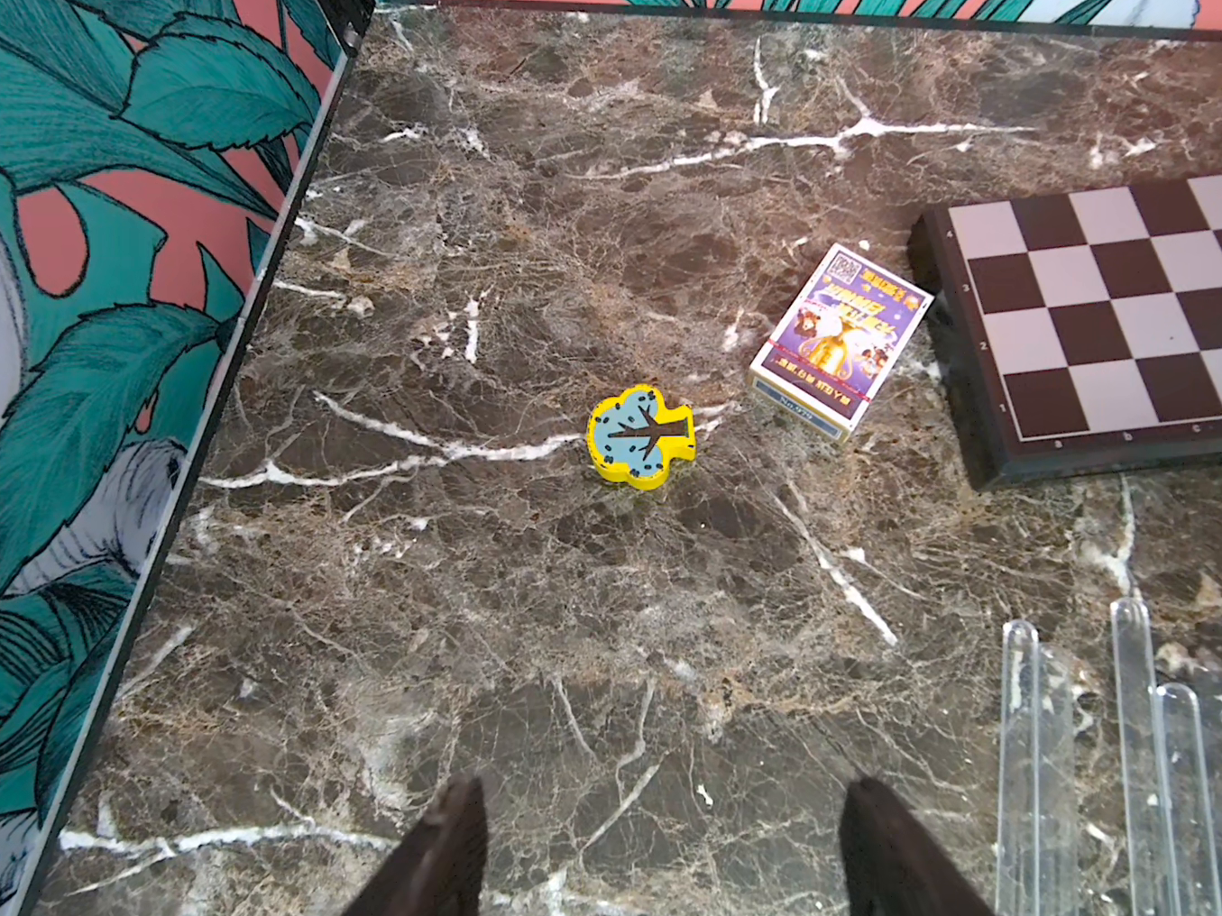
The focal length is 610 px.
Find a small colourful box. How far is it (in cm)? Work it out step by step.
Location: (827, 358)
Opposite edges: (793, 413), (882, 267)
Apparent size = √((882 − 793)² + (413 − 267)²) = 171 px
Physical size ≈ 9.3 cm
Depth = focal length × physical size / apparent size = 610 × 9.3 / 171 = 33.2 cm
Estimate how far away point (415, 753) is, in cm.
27.5
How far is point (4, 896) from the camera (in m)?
0.29
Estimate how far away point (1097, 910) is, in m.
0.24
